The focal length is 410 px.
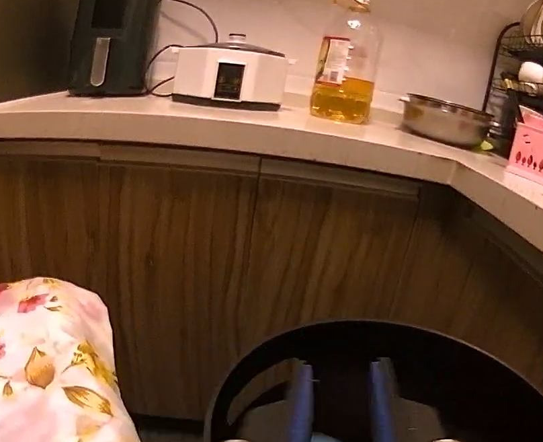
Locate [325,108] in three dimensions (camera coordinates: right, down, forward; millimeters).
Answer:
(128, -283, 995)

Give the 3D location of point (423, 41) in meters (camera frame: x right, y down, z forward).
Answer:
(0.446, -0.576, 1.131)

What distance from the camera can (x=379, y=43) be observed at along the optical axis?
0.961 m

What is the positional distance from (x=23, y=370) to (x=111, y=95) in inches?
31.18

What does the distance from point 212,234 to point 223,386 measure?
53.4 centimetres

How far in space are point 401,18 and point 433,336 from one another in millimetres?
1126

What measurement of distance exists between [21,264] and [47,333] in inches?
20.63

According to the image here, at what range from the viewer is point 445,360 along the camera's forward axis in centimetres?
28.0

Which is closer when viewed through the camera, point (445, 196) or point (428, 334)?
point (428, 334)

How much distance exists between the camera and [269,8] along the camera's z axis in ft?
3.610

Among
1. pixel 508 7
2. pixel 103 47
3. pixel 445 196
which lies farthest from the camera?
pixel 508 7

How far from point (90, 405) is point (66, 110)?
0.549 m

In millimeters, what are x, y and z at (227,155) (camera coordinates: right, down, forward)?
(-76, -112, 692)

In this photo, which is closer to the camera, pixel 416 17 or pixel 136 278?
pixel 136 278

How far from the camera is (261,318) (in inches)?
31.43

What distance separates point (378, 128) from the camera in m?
0.972

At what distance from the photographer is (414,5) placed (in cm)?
109.3

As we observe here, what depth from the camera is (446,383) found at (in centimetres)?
28.0

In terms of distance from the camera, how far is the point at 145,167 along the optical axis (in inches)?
27.34

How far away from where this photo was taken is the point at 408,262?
29.87 inches

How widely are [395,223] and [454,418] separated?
49.6 centimetres

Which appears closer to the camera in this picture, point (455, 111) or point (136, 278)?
point (136, 278)

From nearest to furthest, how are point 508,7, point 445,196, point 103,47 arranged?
point 445,196
point 103,47
point 508,7
